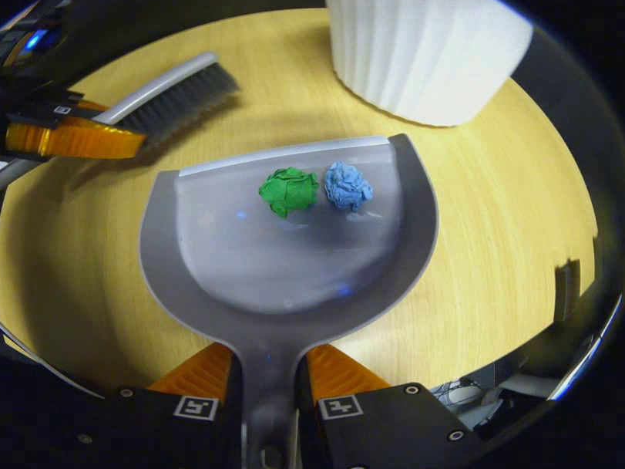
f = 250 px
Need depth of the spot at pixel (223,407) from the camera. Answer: approximately 63 millimeters
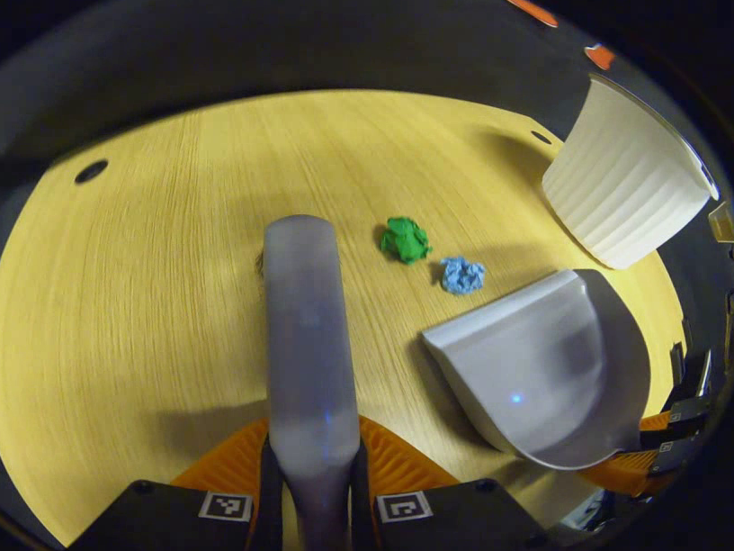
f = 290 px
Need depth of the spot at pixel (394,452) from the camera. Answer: approximately 92 millimeters
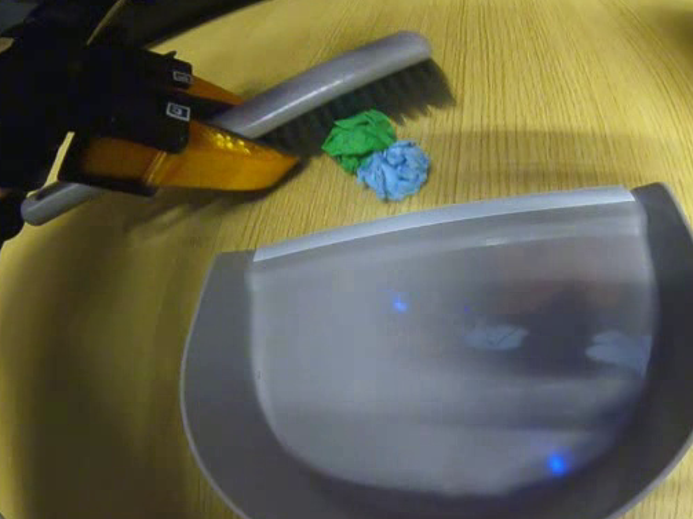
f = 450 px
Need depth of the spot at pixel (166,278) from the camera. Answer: approximately 262 millimeters
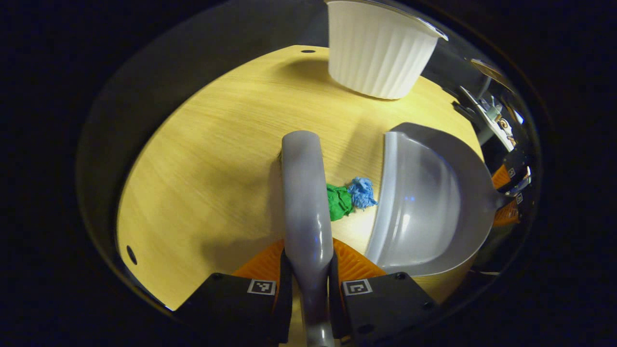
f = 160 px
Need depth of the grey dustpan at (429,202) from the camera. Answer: approximately 163 millimeters
